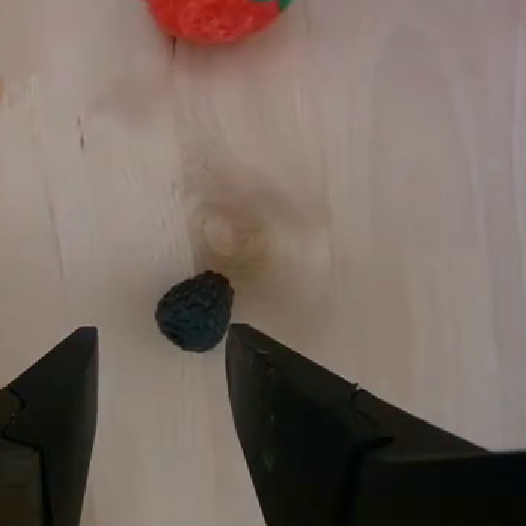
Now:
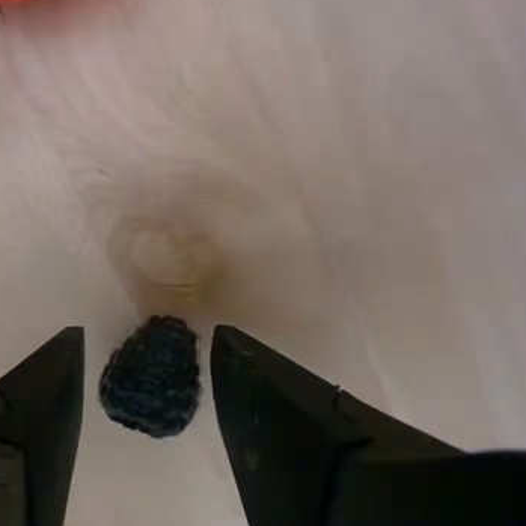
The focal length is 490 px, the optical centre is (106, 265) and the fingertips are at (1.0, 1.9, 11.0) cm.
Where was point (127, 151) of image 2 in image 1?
[225, 157]
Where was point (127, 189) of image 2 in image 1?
[215, 183]
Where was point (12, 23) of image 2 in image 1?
[179, 56]
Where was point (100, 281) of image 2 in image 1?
[176, 239]
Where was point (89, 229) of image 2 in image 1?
[181, 203]
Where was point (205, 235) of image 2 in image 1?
[258, 229]
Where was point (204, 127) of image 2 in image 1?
[279, 156]
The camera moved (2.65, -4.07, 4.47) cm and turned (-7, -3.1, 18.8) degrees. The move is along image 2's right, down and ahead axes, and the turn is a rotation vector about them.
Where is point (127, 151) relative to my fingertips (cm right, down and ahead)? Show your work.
Match in image 1: (225, 157)
Lens distortion: small
Without the rotation = (225, 157) rotated by (7, 3.1, -18.8) degrees = (205, 52)
Shift in y = 52 - 151 = -99 px
Pixels from centre = 52 - 265 = -213 px
Depth = (focal length × move down - pixels from centre × move ahead) / shift = (490 × (-4.07) - (-213) × 4.47) / (-99) = (-1994.3 - (-952.11)) / (-99) = -1042.19 / (-99) = 10.5 cm
Right of the camera = (x - centre x) × depth / focal length = (127 - 106) × 10.5 / 490 = 0.5 cm
Down from the camera = (y - centre y) × depth / focal length = (151 - 265) × 10.5 / 490 = -2.4 cm
From the fingertips = (right, down, depth) - fingertips = (0.5, -2.4, 10.5) - (1.0, 1.9, 11.0) = (-0.5, -4.3, -0.5) cm
If I closed now, would that point be between the fingertips? no
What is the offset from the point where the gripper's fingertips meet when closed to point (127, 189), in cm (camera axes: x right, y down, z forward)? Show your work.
Match in image 1: (215, 183)
Lens distortion: small
Without the rotation = (215, 183) rotated by (7, 3.1, -18.8) degrees = (203, 82)
Shift in y = 82 - 189 = -107 px
Pixels from centre = 82 - 265 = -183 px
Depth = (focal length × move down - pixels from centre × move ahead) / shift = (490 × (-4.07) - (-183) × 4.47) / (-107) = (-1994.3 - (-818.01)) / (-107) = -1176.29 / (-107) = 11.0 cm
Right of the camera = (x - centre x) × depth / focal length = (127 - 106) × 11.0 / 490 = 0.5 cm
Down from the camera = (y - centre y) × depth / focal length = (189 - 265) × 11.0 / 490 = -1.7 cm
From the fingertips = (right, down, depth) - fingertips = (0.5, -1.7, 11.0) - (1.0, 1.9, 11.0) = (-0.5, -3.6, 0.0) cm
If I closed now, would that point be between the fingertips? no
